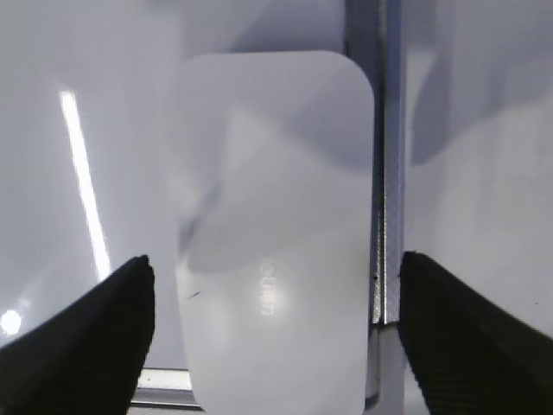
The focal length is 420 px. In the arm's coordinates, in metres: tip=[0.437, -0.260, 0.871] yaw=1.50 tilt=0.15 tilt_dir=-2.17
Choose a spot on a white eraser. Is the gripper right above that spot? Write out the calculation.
White eraser: pixel (276, 234)
Where the gripper would land: (285, 224)
Gap right in the image ~ -0.004 m
Gap up in the image ~ -0.004 m
Image right, in the arm's axes = (cos(yaw), sin(yaw)) = (cos(1.50), sin(1.50)) = (0.071, 0.997)
Image up, in the arm's axes = (-sin(yaw), cos(yaw)) = (-0.997, 0.071)
Move = gap right * image right + gap up * image up = -0.004 * (0.071, 0.997) + (-0.004) * (-0.997, 0.071) = (0.004, -0.004) m
Goal = tip + move = (0.437, -0.260) + (0.004, -0.004) = (0.441, -0.264) m
Length of the move = sqrt(0.004**2 + (-0.004)**2) = 0.006 m
Lined up (within 0.02 m)? 0.006 < 0.02, so yes
